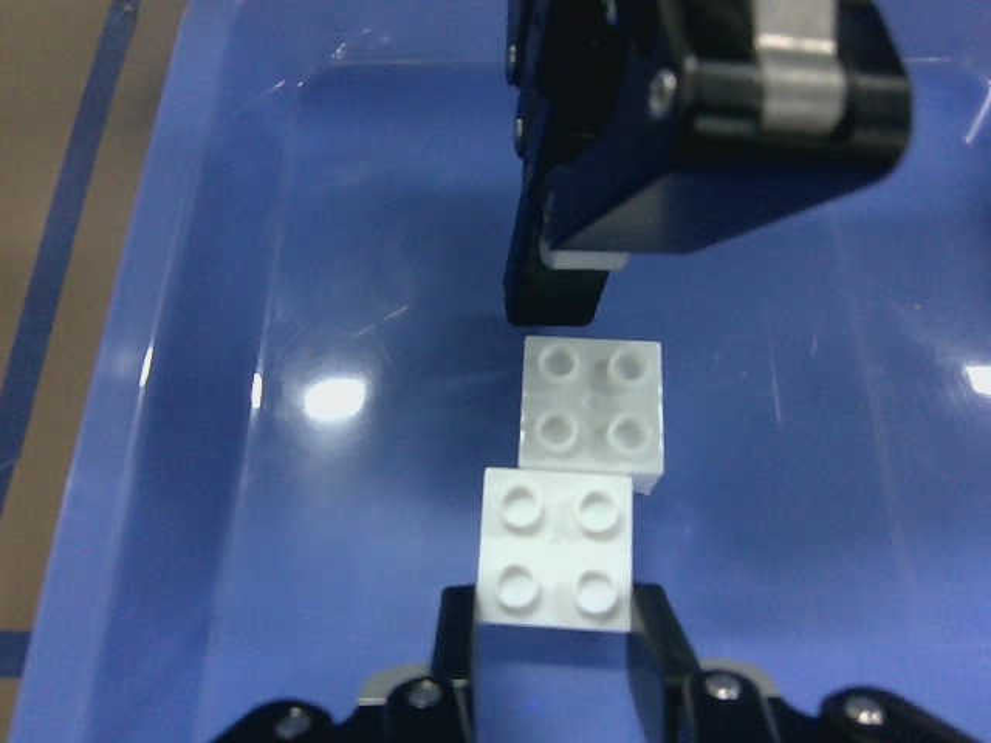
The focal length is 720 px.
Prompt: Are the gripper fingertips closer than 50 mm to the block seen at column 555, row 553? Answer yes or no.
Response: Yes.

